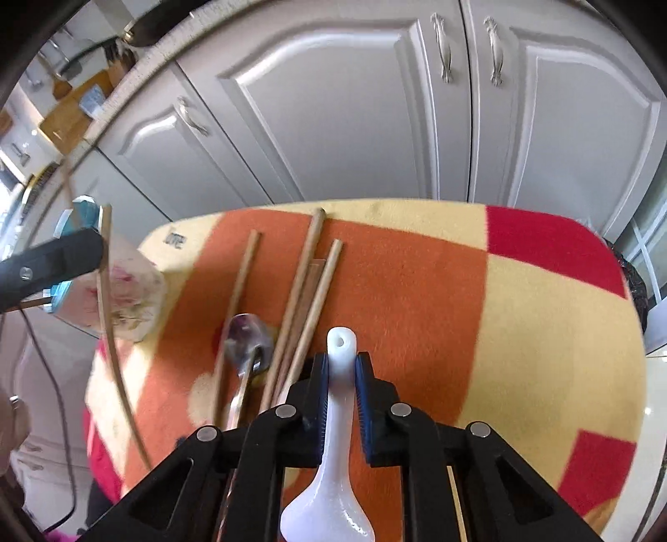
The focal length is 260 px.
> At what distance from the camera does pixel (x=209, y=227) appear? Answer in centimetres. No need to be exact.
26 centimetres
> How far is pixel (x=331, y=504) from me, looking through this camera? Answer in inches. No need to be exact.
4 inches
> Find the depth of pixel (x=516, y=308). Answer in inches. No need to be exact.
5 inches
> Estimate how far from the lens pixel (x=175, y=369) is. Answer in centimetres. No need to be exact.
19 centimetres
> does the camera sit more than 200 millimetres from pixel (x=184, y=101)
yep
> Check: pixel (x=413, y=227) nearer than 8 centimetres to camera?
nope
